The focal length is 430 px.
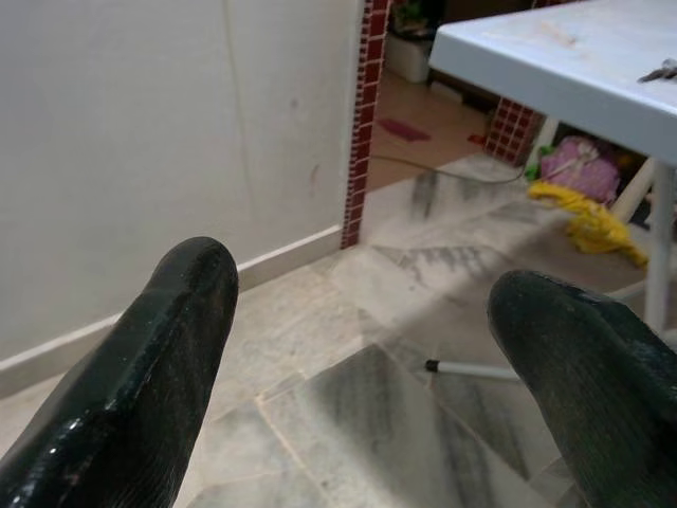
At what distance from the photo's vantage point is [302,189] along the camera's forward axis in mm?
1089

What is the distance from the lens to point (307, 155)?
1037mm

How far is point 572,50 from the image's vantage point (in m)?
0.496

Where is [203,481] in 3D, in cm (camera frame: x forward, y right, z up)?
(79.7, -25.5, -42.5)

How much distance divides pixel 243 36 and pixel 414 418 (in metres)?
0.842

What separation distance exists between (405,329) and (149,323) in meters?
1.065

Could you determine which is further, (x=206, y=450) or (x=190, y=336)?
(x=206, y=450)

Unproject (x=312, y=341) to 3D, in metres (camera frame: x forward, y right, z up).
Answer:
(1.041, -0.069, -0.214)

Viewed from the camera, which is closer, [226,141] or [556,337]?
[556,337]

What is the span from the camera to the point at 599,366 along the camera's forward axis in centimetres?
6.9

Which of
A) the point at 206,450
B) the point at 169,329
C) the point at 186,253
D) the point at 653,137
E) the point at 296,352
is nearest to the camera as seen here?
the point at 169,329

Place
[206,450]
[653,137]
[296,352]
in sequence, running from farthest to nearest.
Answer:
[296,352]
[206,450]
[653,137]

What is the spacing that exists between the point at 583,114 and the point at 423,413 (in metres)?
0.707

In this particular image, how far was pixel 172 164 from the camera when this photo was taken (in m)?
0.842

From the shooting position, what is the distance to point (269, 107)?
90.6 centimetres

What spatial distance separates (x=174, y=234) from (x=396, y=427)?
62.5 centimetres

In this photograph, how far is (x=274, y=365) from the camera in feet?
3.223

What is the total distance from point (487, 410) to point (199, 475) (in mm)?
611

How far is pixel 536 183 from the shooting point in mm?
1638

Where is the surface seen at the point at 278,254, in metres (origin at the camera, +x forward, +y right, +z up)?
(1.144, -0.165, -0.006)

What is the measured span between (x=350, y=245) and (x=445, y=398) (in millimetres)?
527

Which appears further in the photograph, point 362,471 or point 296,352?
point 296,352

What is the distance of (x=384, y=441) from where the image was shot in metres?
0.887
